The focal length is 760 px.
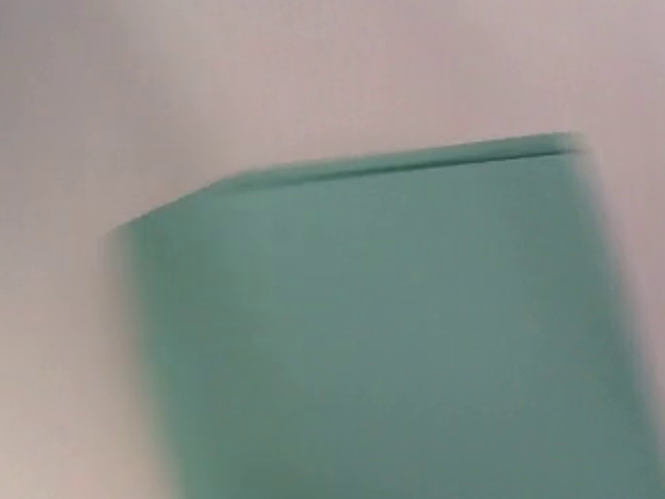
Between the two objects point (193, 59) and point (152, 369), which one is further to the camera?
point (193, 59)

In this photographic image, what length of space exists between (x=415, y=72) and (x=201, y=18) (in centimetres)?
7.1

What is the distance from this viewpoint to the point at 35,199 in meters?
0.228

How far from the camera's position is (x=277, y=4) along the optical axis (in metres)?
0.264

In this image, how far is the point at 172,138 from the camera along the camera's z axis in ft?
0.794

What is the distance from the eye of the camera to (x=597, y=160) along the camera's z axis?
0.897ft

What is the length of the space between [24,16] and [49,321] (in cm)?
9.3

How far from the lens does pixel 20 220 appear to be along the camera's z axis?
225mm

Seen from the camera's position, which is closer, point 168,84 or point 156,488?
point 156,488

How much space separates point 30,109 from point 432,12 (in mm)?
136

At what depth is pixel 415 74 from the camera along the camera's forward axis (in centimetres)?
26.7

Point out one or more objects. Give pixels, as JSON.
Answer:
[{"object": "box", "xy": [419, 472]}]

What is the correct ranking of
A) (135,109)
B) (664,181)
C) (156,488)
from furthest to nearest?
(664,181) → (135,109) → (156,488)

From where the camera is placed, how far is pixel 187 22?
25.5 cm

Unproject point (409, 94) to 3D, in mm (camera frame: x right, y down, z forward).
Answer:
(27, -53, 265)

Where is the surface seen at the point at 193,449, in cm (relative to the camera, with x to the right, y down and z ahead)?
(-3.9, 5.6, 21.4)

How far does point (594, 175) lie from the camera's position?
271 mm

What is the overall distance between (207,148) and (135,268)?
4.4 cm
